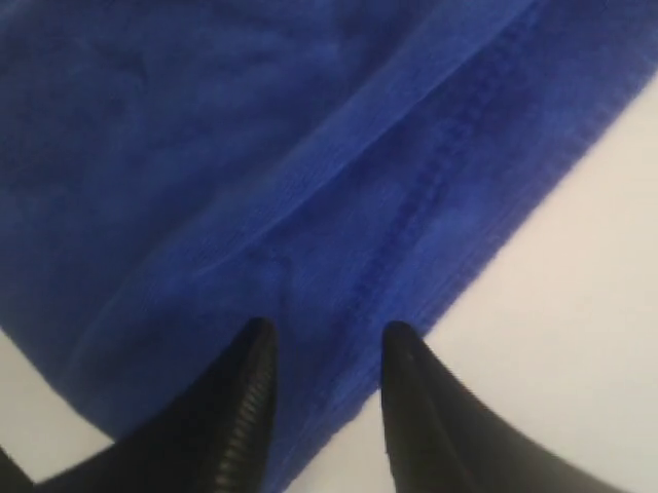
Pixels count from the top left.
**Question:** Compute the depth of pixel <56, 318> in camera coordinates. Give it in mm.
**Answer:** 190

**Question:** Does the camera see pixel <613, 392> from a shorter distance than pixel <277, 304>? Write 1 for yes and 0 for no.
**Answer:** 1

**Question:** Give me the depth of pixel <264, 58>. Give it in mm.
**Answer:** 157

**Question:** Does pixel <341, 157> fall at a range of less than 300 millimetres from the camera? Write 1 for yes and 0 for no.
**Answer:** 1

**Question:** Estimate the distance that separates pixel <341, 157> and pixel <63, 414>. Give it in mm.
**Answer:** 150

